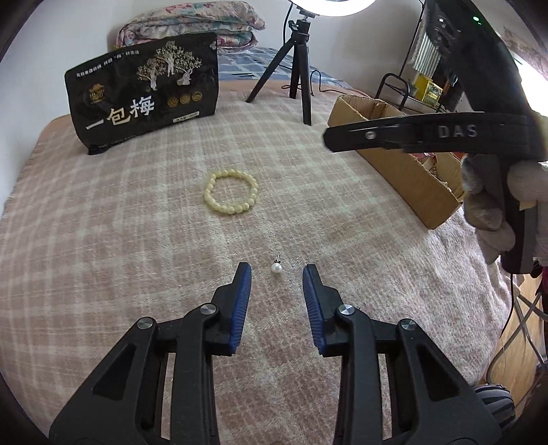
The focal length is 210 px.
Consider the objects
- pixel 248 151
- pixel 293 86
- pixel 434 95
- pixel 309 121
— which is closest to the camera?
pixel 248 151

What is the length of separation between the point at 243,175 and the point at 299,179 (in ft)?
0.216

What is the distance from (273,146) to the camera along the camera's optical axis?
28.4 centimetres

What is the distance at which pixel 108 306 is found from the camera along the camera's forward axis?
0.398 ft

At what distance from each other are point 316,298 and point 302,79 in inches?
14.47

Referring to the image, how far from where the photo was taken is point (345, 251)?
0.195m

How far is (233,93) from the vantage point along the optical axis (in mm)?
397

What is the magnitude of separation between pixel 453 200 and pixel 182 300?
304 millimetres

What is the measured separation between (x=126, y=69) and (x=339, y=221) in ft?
1.123

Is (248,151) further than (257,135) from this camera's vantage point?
No

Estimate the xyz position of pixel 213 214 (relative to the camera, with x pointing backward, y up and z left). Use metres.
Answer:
(-0.198, 0.002, 0.059)

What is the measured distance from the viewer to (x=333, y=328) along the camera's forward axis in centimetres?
6.9

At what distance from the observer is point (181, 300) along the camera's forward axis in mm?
142

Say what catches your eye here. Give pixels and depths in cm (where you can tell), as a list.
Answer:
- cream bead bracelet (231, 197)
- pearl stud earring (276, 267): 17.0 cm
- checked blanket (103, 239): 15.4 cm

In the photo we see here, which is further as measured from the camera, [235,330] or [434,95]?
[434,95]

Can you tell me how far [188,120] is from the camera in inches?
11.94

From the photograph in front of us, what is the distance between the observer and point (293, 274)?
17.2cm

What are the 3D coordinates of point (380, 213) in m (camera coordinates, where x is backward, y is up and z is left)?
(-0.235, 0.003, -0.129)
